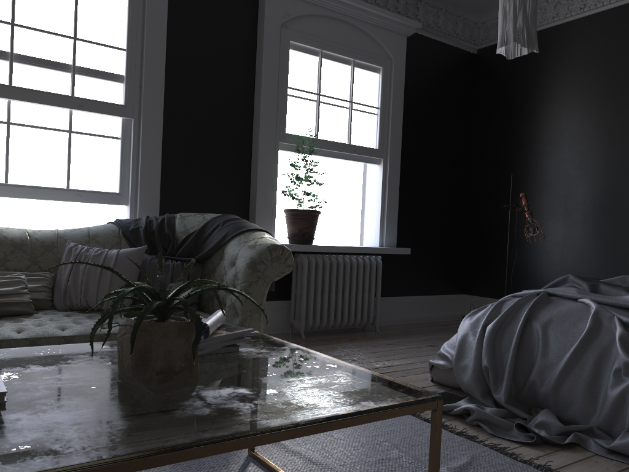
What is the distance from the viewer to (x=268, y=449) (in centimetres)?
252

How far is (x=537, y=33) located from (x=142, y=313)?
6.44m

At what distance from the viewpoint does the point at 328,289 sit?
17.7 feet

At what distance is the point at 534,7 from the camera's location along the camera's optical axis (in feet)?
7.76

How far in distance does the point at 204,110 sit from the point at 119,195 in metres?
1.12

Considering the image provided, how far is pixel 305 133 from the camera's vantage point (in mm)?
5526

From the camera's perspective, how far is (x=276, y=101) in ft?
17.2

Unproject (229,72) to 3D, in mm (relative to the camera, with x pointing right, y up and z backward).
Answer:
(-798, 1637, -5107)

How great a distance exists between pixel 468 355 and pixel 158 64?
3387 mm

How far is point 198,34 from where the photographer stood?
4.92 metres

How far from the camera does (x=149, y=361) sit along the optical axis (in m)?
1.43

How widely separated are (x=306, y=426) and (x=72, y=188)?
3.71m

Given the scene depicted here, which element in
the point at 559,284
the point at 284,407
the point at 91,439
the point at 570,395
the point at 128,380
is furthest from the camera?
the point at 559,284

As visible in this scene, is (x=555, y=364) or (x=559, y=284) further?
(x=559, y=284)

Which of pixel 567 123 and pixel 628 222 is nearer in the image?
pixel 628 222

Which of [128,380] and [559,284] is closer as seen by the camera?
[128,380]

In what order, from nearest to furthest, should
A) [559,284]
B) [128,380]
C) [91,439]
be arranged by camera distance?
1. [91,439]
2. [128,380]
3. [559,284]

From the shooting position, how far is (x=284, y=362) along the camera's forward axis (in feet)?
6.11

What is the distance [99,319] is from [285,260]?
7.14ft

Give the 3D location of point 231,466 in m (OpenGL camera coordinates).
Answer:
(-0.35, -0.93, -2.32)

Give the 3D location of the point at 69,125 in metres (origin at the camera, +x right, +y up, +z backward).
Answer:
(-1.93, 0.96, -4.30)

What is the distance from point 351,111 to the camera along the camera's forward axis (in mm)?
5837

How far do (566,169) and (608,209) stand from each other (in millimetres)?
655
